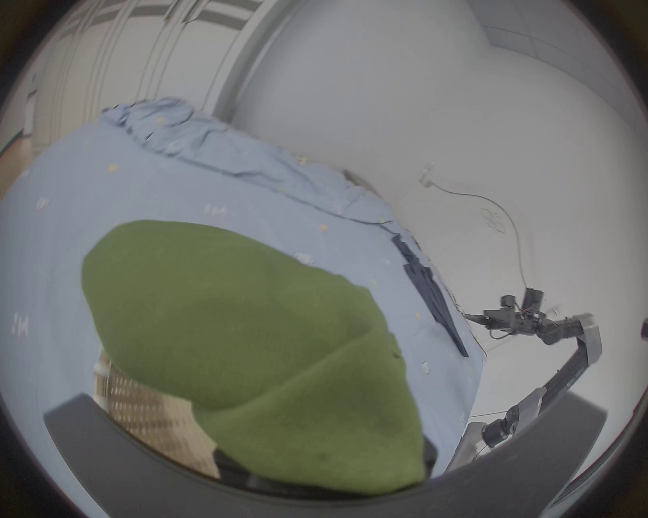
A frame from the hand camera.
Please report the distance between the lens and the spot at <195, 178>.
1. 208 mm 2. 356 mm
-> 2.
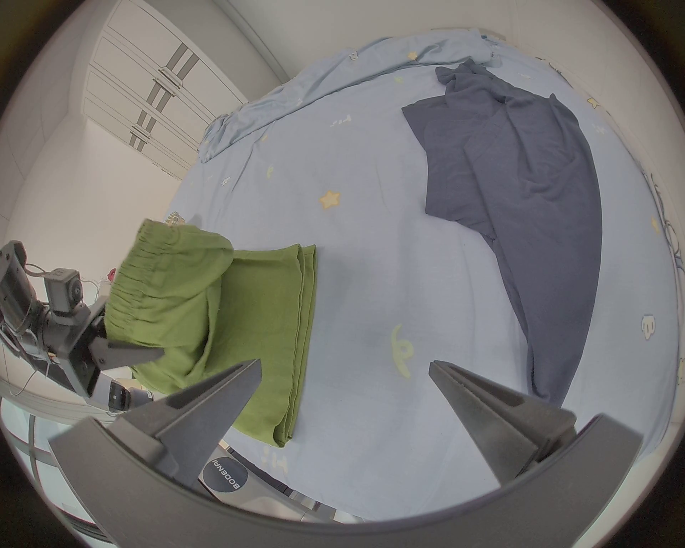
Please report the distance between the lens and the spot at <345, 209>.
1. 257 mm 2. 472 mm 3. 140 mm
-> 1.
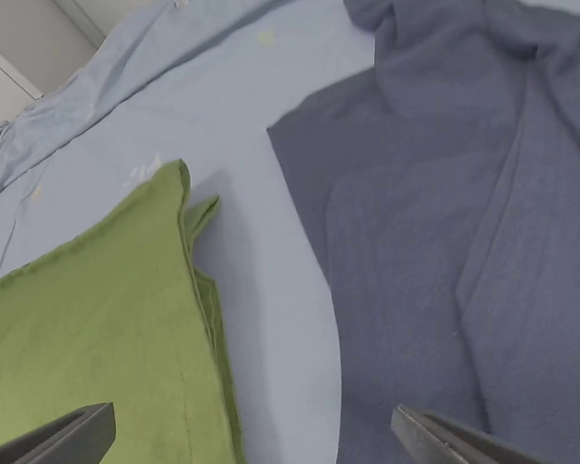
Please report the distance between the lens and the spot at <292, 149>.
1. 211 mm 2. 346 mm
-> 1.
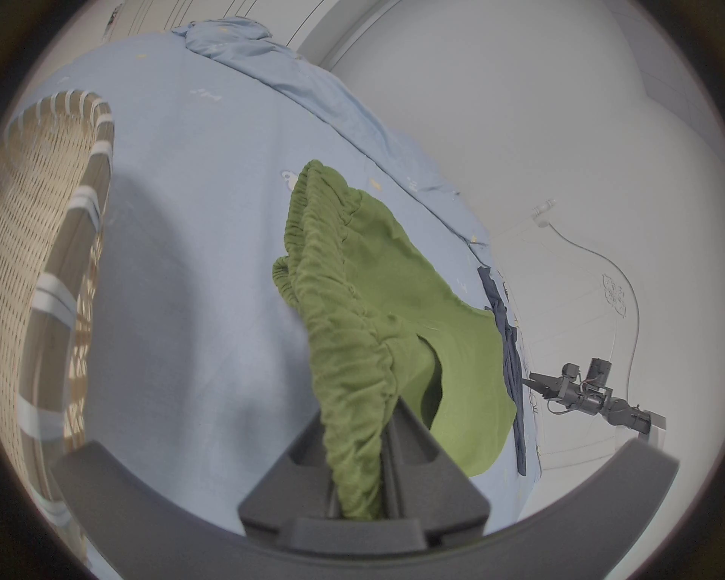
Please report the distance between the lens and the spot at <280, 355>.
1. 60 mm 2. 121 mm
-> 2.
